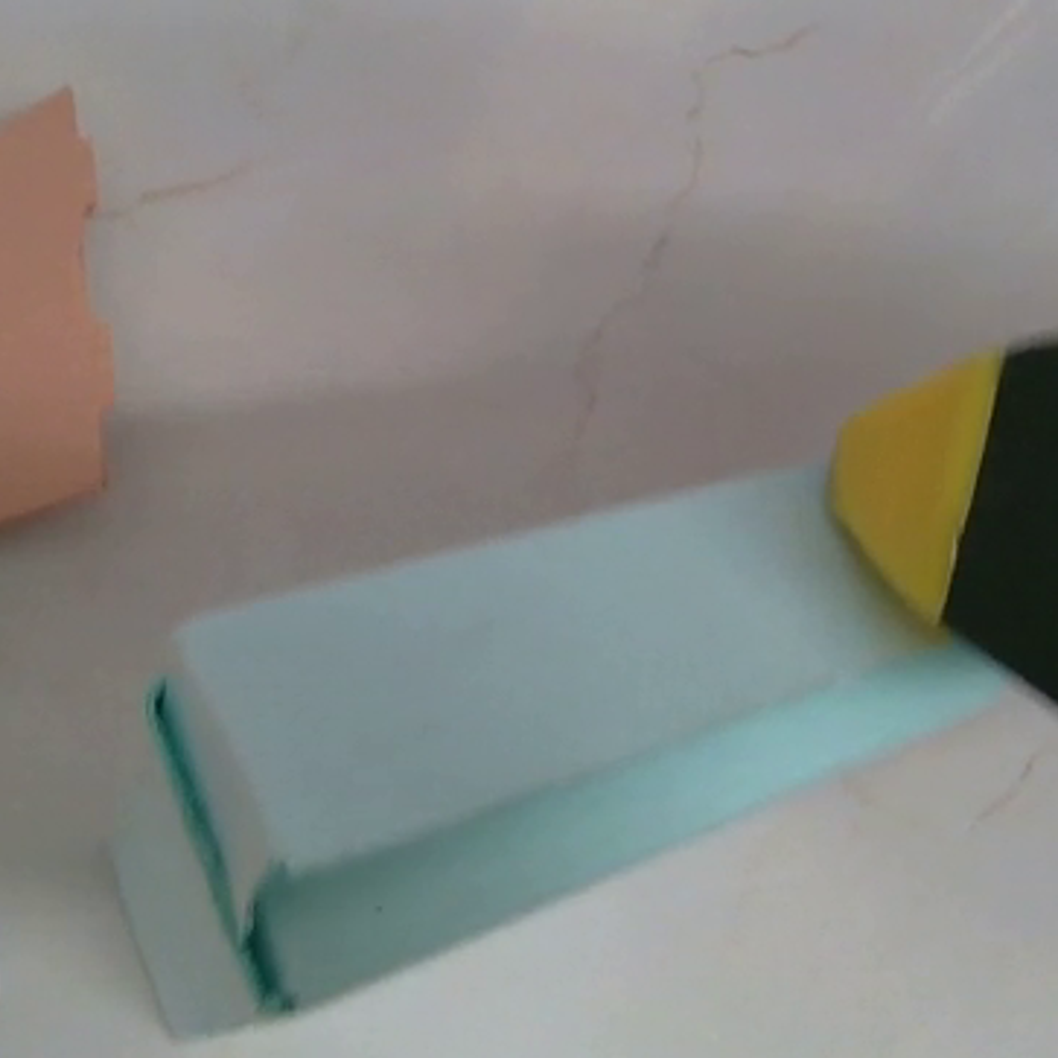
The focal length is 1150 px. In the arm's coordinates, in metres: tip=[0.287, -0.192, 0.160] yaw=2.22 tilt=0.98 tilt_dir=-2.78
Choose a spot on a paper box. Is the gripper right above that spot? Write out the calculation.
Paper box: pixel (534, 744)
Spot straight below the gripper: (404, 980)
Gap right in the image ≈ 0.012 m
Gap up in the image ≈ 0.025 m
Image right, in the arm's axes = (cos(yaw), sin(yaw)) = (cos(2.22), sin(2.22)) = (-0.605, 0.797)
Image up, in the arm's axes = (-sin(yaw), cos(yaw)) = (-0.797, -0.605)
Move = gap right × image right + gap up × image up = 0.012 × (-0.605, 0.797) + 0.025 × (-0.797, -0.605) = (-0.027, -0.006) m
Goal = tip + move = (0.287, -0.192) + (-0.027, -0.006) = (0.260, -0.198) m
Distance to move = √((-0.027)² + (-0.006)²) = 0.028 m
Lined up (within 0.02 m)? 0.028 ≥ 0.02, so no
